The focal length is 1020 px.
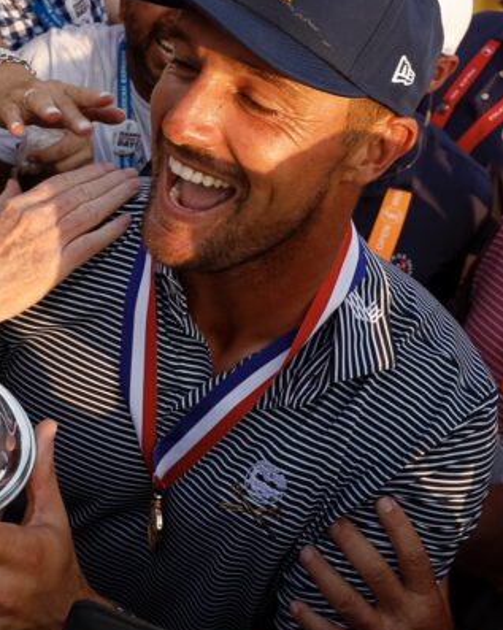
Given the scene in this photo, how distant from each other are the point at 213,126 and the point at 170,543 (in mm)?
808

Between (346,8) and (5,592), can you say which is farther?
(346,8)

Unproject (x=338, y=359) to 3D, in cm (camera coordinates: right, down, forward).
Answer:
(16, 8, 192)

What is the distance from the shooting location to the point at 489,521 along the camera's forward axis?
2.72 meters

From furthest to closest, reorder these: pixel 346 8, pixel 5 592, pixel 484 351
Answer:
pixel 484 351, pixel 346 8, pixel 5 592

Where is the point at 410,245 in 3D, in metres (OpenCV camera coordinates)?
(0.53, -0.24, 3.41)

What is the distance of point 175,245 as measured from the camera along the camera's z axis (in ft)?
6.03

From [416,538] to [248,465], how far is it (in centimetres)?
34

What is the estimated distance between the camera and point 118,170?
2128mm

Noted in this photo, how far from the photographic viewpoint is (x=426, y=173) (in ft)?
11.2

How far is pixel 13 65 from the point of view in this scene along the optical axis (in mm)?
2460

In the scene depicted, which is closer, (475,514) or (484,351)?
(475,514)

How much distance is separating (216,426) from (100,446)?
0.25 metres

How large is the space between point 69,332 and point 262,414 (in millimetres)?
416

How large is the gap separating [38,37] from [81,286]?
1464 millimetres

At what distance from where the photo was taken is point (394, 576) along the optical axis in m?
1.92

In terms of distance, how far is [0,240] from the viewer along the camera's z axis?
192 cm

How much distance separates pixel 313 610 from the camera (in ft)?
6.40

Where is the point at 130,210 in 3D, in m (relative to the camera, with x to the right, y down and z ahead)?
(-0.25, -0.22, 2.08)

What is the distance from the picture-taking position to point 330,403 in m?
1.93

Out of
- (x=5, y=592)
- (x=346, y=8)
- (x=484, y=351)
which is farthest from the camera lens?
(x=484, y=351)

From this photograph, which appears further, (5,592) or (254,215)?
(254,215)

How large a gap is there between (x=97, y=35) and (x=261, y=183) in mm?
1474
